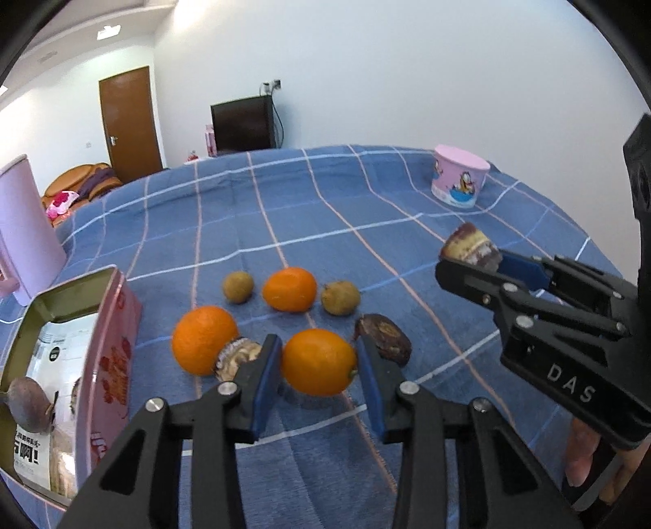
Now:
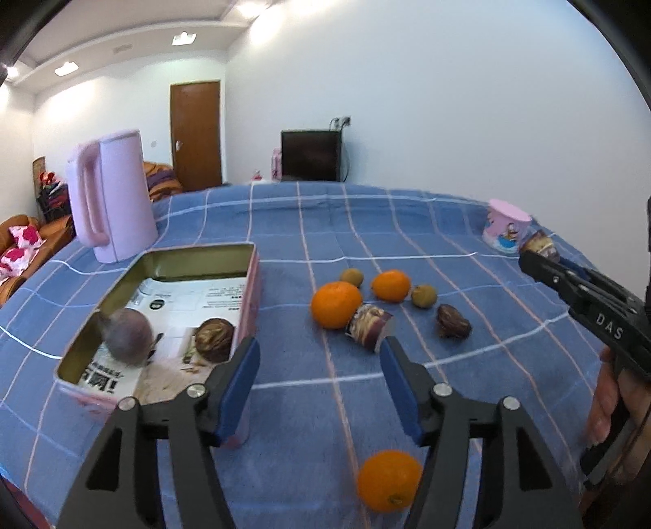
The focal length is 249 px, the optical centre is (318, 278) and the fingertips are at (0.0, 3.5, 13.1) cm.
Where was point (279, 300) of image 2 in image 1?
[154, 331]
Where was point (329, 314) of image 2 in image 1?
[190, 358]
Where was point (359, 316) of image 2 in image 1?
[222, 365]
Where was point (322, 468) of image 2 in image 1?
out of view
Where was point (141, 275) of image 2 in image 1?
[38, 321]
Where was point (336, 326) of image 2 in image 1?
[203, 373]
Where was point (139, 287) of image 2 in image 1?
[39, 335]
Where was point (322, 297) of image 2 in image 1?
[182, 334]
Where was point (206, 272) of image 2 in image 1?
[91, 304]
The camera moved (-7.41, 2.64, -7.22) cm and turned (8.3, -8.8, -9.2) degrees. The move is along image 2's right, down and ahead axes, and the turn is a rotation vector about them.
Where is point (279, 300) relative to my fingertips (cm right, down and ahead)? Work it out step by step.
Same point in image 1: (154, 331)
Lens distortion: too large to triangulate
Depth ≈ 25.4 cm
Right of the camera = (x − centre x) × depth / focal length = (279 − 318) × 25.4 / 249 = -4.0 cm
Down from the camera = (y − centre y) × depth / focal length = (300 − 278) × 25.4 / 249 = 2.2 cm
From the fingertips = (right, down, depth) − fingertips = (-4.0, 2.2, 25.4) − (0.0, 3.5, 13.1) = (-4.0, -1.3, 12.3) cm
Between the fingers? no
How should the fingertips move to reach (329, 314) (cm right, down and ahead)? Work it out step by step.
Same point in image 1: (190, 358)
Lens distortion: too large to triangulate
Depth ≈ 20.4 cm
Right of the camera = (x − centre x) × depth / focal length = (329 − 318) × 20.4 / 249 = 0.9 cm
Down from the camera = (y − centre y) × depth / focal length = (314 − 278) × 20.4 / 249 = 2.9 cm
From the fingertips = (right, down, depth) − fingertips = (0.9, 2.9, 20.4) − (0.0, 3.5, 13.1) = (0.9, -0.6, 7.3) cm
Between the fingers? no
